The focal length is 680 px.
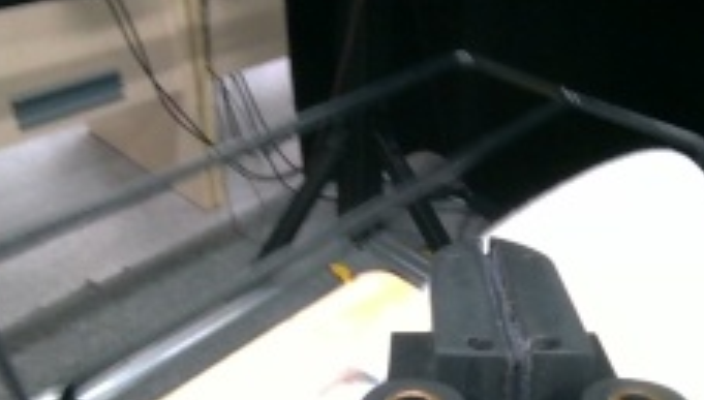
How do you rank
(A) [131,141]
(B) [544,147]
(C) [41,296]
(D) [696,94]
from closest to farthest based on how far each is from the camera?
(D) [696,94] < (B) [544,147] < (C) [41,296] < (A) [131,141]

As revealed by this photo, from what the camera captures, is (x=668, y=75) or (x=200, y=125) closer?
(x=668, y=75)

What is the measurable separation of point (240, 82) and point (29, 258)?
63.9 centimetres

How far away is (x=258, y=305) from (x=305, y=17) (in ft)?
1.83

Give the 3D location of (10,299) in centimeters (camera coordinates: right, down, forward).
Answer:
(-70.7, 21.1, 146.2)

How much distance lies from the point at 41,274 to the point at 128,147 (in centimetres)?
48.4

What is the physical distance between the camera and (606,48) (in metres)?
1.18

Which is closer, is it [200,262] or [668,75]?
[668,75]

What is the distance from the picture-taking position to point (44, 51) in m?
1.32

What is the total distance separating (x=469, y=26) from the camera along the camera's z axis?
1.40m

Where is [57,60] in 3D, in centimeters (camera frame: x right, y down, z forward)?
(-54.4, -25.6, 133.9)

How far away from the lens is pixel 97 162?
6.285 ft

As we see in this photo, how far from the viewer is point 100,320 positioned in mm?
1408

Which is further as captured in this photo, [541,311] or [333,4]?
[333,4]

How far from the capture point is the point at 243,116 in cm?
179.2

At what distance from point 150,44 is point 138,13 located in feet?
0.22

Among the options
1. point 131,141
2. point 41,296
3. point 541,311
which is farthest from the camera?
point 131,141

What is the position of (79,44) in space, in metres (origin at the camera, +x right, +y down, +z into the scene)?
(-0.511, -0.290, 1.358)

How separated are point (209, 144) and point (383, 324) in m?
1.14

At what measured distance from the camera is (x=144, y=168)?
1883mm

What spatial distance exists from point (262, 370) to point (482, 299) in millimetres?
442

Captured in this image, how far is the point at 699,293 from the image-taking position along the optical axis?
150 millimetres

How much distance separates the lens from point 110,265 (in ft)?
5.09
